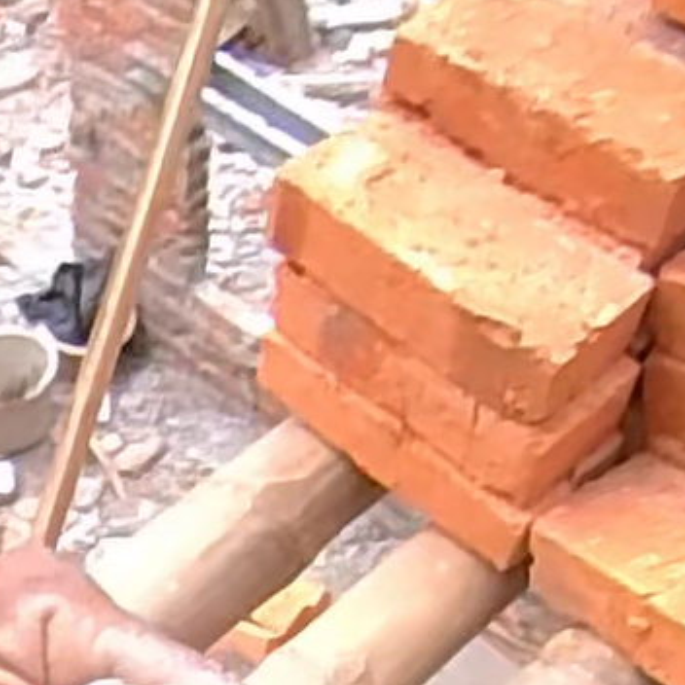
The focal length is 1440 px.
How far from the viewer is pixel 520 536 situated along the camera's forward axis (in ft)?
2.170

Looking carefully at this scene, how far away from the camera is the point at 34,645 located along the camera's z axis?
279mm

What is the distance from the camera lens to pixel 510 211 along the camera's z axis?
668mm

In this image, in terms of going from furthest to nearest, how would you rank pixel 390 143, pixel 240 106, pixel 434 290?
pixel 240 106 > pixel 390 143 > pixel 434 290

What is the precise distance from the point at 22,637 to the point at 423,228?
390 millimetres

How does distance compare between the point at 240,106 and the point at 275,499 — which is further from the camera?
the point at 240,106

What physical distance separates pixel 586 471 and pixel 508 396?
0.088 metres

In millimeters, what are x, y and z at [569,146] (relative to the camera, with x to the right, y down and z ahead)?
(99, -85, 652)

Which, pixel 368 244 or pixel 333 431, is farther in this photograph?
pixel 333 431

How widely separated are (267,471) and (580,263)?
0.594 feet

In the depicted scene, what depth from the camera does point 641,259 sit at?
0.657 metres

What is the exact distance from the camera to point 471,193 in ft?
2.206

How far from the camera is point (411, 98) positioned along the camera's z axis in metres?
0.701

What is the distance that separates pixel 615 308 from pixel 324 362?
0.143m

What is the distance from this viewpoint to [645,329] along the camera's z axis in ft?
2.221

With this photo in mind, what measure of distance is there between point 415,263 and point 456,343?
0.038m

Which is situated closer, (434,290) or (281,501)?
(434,290)

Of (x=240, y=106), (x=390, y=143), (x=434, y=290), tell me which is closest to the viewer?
(x=434, y=290)

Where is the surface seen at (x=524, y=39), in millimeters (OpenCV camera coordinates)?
(84, -141, 694)

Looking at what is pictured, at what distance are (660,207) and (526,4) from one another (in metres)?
0.135

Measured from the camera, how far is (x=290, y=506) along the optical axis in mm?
692

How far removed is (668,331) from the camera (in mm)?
665

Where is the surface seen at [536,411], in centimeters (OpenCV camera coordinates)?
(8.2, 3.0, 62.1)
